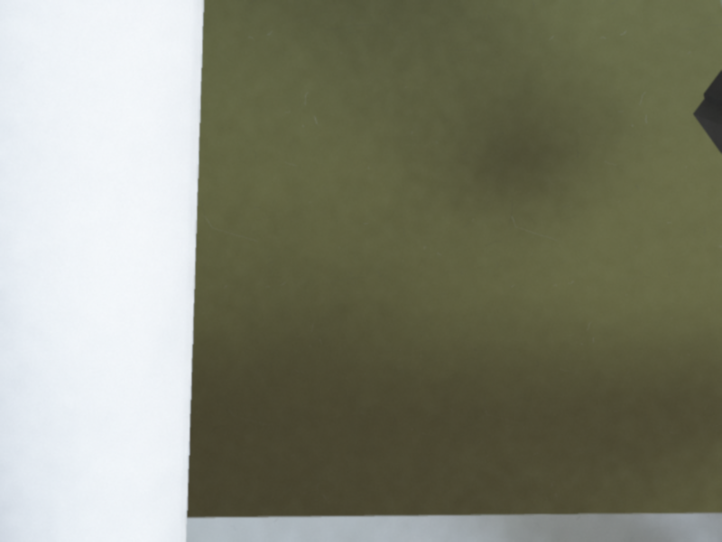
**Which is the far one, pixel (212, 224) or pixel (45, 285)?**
pixel (212, 224)

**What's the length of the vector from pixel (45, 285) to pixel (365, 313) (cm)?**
68.9

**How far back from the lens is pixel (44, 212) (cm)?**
23.1

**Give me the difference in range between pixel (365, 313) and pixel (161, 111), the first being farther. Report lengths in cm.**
69.3

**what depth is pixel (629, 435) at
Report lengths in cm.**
105.6

